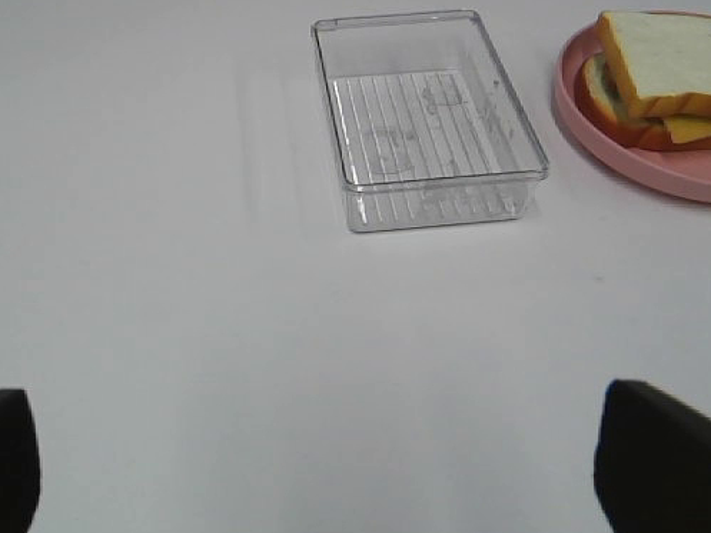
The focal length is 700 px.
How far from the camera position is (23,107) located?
0.544m

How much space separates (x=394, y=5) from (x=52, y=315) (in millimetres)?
423

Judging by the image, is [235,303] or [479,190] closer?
[235,303]

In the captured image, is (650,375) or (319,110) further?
(319,110)

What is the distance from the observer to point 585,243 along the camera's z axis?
0.484 m

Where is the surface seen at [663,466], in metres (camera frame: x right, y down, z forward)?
(0.044, 0.029, 0.105)

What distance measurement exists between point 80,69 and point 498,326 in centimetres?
39.9

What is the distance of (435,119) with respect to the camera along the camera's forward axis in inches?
21.99

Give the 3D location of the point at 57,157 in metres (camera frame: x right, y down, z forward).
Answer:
(-0.219, -0.080, 0.510)

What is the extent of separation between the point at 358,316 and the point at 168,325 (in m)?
0.116

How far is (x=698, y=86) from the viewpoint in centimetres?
51.3

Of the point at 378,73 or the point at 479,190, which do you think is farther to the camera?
the point at 378,73

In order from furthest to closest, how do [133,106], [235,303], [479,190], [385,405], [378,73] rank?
[378,73] → [133,106] → [479,190] → [235,303] → [385,405]

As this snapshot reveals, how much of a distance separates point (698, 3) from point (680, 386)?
42.9 cm

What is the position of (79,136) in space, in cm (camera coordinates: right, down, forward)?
(-21.0, -9.9, 52.5)

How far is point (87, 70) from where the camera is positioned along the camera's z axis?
57.7 centimetres

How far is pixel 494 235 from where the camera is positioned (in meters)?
0.485

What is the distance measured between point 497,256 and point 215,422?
212mm

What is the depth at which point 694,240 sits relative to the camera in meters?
0.490

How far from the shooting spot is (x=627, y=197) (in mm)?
513

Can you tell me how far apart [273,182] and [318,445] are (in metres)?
0.204

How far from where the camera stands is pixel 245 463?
1.222 feet

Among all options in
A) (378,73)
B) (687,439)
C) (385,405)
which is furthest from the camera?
(378,73)
